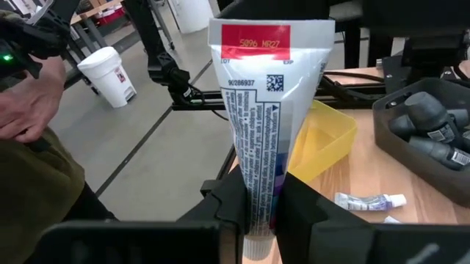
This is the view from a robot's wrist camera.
Reading this photo right to left, which comes first, the dark grey round-topped plastic bottle seen at (429, 116) or the white tube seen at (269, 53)?
the dark grey round-topped plastic bottle
Suppose the white tube is dragged straight away from the dark grey round-topped plastic bottle seen at (429, 116). Which way does it move in the camera's view, right or left?
left
Suppose the white tube and the dark grey round-topped plastic bottle seen at (429, 116) were shifted, keeping their distances from the camera, so it looked straight through both. Which would be at the back, the white tube or the dark grey round-topped plastic bottle seen at (429, 116)?
the dark grey round-topped plastic bottle
